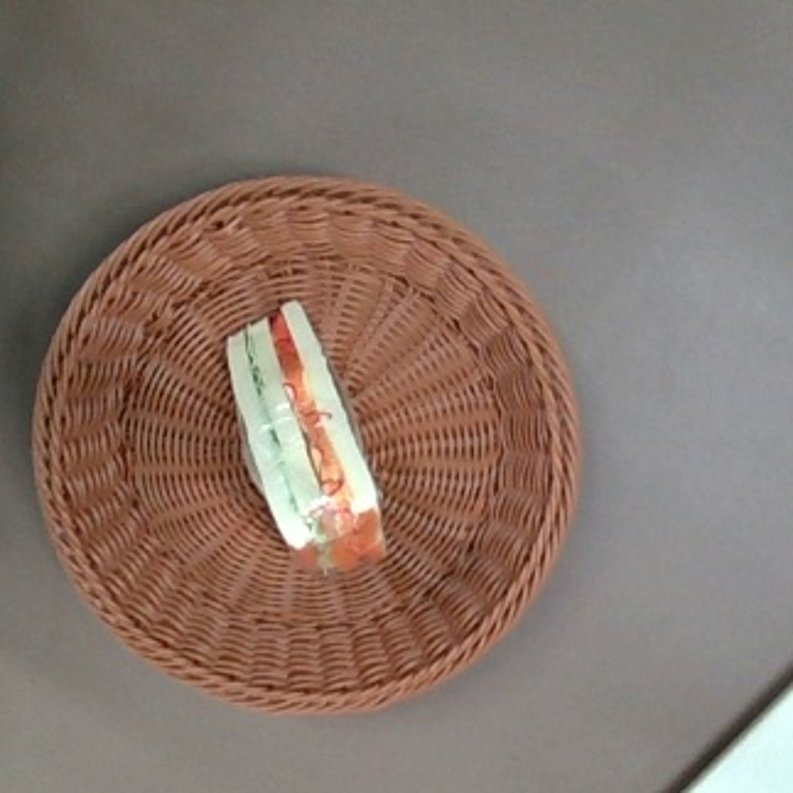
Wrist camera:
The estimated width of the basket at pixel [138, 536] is 29.3 centimeters.
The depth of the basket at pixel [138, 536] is 56.3 centimeters.
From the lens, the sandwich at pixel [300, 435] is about 47.0 centimeters away.
